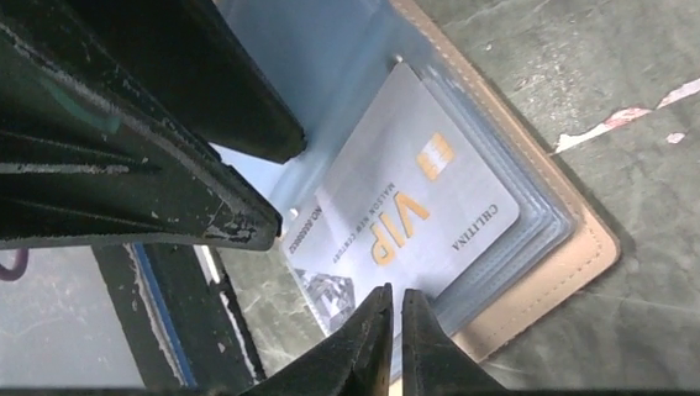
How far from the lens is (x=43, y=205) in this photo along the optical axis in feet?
0.475

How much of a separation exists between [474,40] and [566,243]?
0.193 ft

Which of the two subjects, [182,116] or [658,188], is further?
[182,116]

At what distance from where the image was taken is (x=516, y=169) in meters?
0.134

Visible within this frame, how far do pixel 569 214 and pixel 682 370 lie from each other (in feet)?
0.153

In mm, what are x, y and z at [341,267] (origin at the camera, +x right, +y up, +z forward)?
(-2, -23, 176)

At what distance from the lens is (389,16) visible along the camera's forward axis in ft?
0.512

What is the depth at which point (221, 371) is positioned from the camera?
0.272m

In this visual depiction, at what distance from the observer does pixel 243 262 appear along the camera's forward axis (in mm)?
240

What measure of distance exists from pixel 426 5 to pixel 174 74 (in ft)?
0.248

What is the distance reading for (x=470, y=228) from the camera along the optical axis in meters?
0.142

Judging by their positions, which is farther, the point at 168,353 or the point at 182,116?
the point at 168,353

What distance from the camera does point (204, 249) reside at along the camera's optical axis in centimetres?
25.9

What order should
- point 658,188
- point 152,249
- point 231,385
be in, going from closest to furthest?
point 658,188 → point 231,385 → point 152,249

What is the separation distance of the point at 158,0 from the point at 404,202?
0.280 ft

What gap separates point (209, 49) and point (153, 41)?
1.5cm

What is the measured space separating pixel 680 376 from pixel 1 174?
171 millimetres

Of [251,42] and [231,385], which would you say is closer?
[251,42]

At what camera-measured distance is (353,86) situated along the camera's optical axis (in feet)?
0.548

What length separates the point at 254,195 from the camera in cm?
14.4

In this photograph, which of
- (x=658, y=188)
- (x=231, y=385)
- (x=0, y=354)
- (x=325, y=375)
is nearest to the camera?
(x=325, y=375)

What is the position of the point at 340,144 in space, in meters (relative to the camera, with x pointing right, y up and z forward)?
(-0.003, 0.017, 0.173)

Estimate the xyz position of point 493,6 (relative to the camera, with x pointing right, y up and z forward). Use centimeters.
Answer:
(3.7, 4.9, 13.7)
